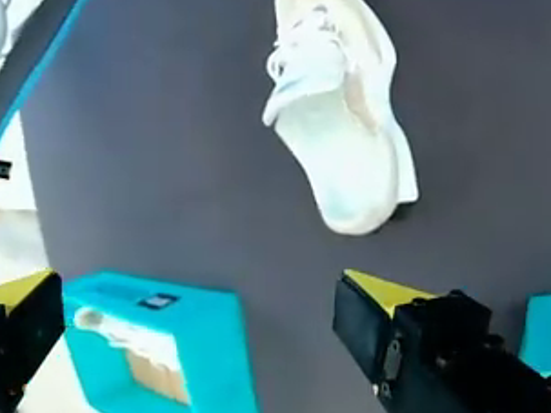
Q: Estimate the distance from the camera to the spot at 211,355. In cm, please. Digits only.
A: 52.5
Q: Can you tell how far the spot at 93,13 is from the camera in cm? Digits only.
A: 60.4
Q: What is the Euclidean distance between the spot at 211,355 and the spot at 326,210 in cm? Digits only.
A: 30.1
